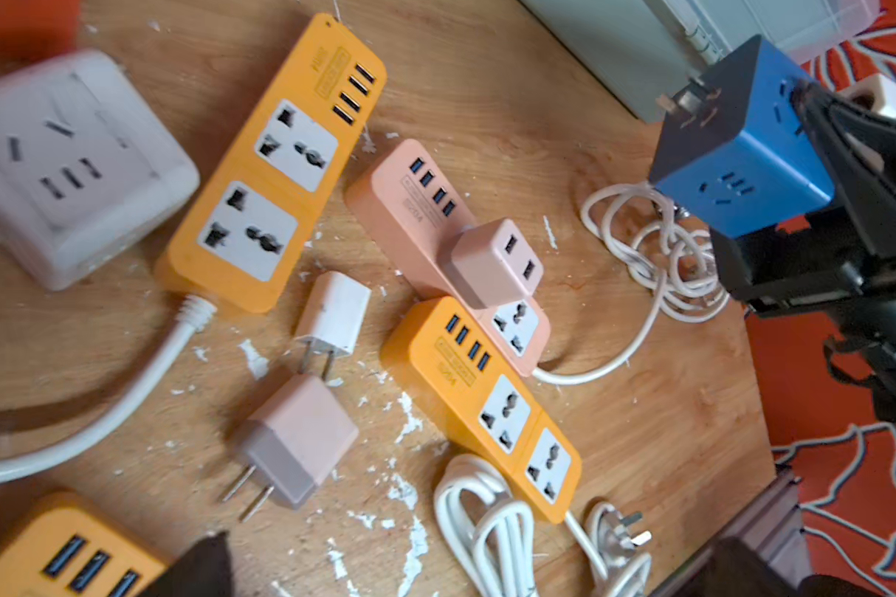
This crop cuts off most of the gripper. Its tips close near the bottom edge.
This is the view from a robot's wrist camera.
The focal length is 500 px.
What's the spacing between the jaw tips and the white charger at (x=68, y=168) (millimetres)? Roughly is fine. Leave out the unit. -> 169
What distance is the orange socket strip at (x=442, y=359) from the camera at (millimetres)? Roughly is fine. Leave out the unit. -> 284
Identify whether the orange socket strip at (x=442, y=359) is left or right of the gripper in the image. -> left
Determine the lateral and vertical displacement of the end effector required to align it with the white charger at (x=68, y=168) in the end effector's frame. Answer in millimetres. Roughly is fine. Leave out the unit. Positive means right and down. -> -130, -45
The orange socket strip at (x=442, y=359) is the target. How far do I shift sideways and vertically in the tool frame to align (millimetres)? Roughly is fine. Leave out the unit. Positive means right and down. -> -11, 78
